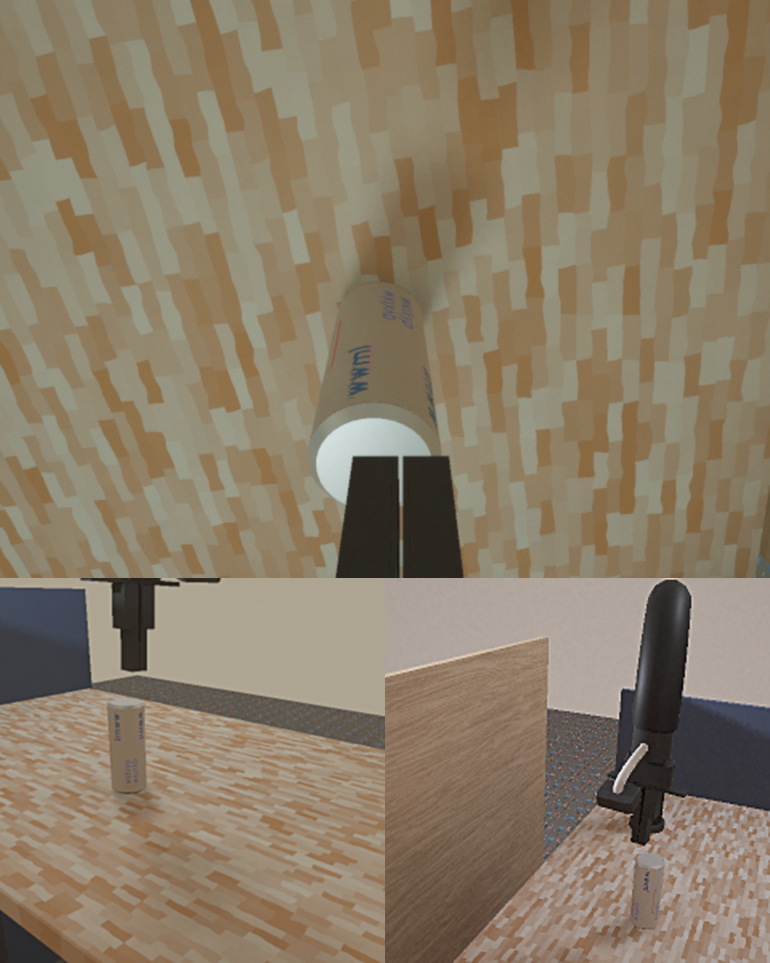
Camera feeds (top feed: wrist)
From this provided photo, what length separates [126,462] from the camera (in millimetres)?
367

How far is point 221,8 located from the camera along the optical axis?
260 mm

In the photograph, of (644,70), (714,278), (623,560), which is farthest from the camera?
(623,560)

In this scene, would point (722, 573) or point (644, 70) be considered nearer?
point (644, 70)

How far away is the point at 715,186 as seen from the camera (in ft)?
0.957

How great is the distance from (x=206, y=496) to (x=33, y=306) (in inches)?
6.95

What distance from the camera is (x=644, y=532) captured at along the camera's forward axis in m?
0.389

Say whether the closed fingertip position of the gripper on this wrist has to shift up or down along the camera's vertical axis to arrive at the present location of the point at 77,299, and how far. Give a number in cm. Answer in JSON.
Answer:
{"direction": "up", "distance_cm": 4.8}

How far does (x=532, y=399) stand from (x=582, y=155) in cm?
16.0

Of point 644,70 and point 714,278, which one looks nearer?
point 644,70

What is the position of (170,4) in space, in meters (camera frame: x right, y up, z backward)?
(-0.108, 0.143, -0.259)

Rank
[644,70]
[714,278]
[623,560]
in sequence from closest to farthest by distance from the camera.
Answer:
1. [644,70]
2. [714,278]
3. [623,560]

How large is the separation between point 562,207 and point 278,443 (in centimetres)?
24.4

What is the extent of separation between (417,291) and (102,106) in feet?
0.665

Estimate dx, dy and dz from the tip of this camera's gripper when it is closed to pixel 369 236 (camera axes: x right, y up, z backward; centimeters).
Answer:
(-1.3, 8.6, -16.4)

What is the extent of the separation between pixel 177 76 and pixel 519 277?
8.74 inches

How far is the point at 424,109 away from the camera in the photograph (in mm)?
277

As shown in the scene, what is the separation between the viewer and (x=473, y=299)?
31.9 cm

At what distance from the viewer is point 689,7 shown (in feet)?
0.848

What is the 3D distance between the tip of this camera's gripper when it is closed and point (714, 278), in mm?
267

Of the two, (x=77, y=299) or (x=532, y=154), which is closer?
(x=532, y=154)

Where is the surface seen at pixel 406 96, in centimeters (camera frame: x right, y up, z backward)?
(1.1, 10.3, -27.5)

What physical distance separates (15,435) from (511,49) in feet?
1.331

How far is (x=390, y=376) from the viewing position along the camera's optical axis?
0.696ft

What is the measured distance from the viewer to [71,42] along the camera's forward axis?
266 mm

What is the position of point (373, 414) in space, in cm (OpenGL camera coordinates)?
(-0.4, -4.7, -19.2)
